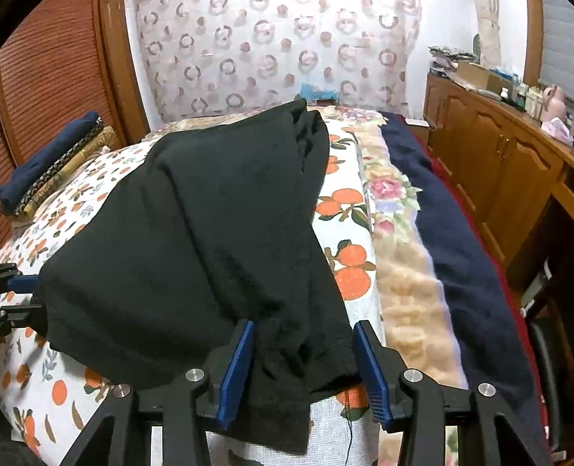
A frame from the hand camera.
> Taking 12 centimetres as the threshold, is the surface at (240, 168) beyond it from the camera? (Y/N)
Y
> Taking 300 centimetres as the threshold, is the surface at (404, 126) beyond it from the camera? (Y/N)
N
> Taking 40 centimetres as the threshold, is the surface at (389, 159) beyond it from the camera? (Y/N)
Y
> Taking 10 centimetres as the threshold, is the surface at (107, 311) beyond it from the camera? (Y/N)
Y
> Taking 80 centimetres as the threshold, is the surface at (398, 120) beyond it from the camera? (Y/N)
Y
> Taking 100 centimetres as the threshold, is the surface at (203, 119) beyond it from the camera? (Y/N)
Y
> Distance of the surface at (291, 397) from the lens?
approx. 10.0 centimetres
